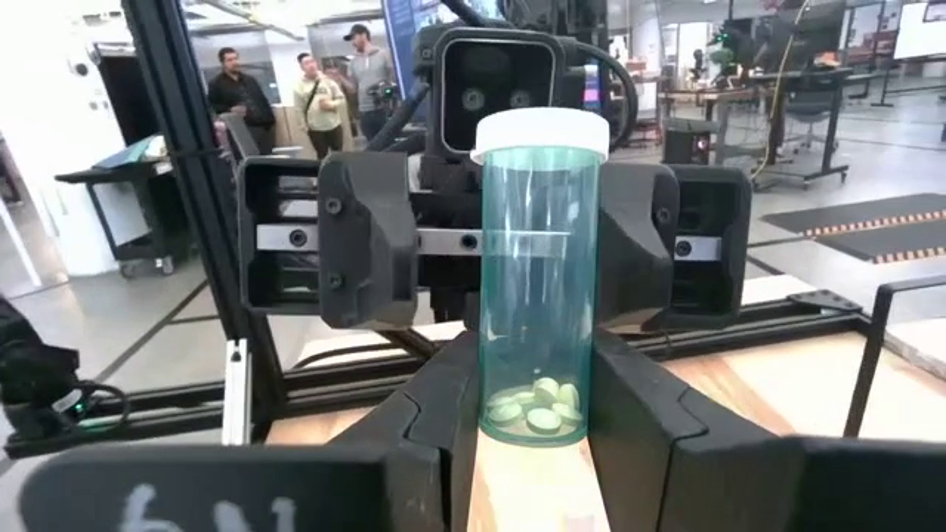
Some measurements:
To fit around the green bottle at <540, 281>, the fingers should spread 22 mm.
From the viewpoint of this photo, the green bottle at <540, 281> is 90 mm away.
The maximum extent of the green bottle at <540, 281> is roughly 63 mm.
